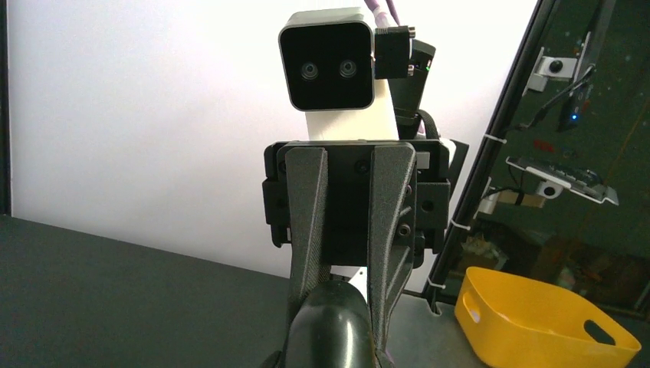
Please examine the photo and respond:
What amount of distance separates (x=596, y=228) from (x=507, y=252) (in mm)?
732

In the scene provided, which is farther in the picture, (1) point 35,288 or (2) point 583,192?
(2) point 583,192

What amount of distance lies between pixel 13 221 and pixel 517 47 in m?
1.10

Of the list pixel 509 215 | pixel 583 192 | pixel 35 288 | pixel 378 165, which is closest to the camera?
pixel 378 165

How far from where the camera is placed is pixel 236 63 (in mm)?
657

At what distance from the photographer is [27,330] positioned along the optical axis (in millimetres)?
471

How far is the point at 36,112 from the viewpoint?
683 mm

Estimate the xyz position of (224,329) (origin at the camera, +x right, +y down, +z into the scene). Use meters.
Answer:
(-0.176, 0.244, 0.567)

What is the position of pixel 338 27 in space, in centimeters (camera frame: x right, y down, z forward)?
(0.5, -7.3, 15.2)

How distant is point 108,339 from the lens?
0.49 meters

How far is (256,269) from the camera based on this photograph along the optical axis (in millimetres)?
785

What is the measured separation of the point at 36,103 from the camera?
678mm

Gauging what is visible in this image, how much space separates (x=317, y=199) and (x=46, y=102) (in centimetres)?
80.0

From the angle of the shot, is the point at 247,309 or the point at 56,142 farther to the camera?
the point at 56,142

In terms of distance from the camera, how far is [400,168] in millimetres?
151

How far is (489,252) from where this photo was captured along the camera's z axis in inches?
110.90

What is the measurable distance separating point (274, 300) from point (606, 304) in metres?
3.54

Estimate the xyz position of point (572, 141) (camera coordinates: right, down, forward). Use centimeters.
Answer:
(183.5, -34.0, 247.8)

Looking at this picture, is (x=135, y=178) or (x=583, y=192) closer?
(x=583, y=192)

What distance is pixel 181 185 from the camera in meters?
0.72

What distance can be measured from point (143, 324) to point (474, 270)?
0.67 meters

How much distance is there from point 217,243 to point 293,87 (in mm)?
663

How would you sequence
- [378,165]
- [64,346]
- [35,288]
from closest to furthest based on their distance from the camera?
[378,165] → [64,346] → [35,288]
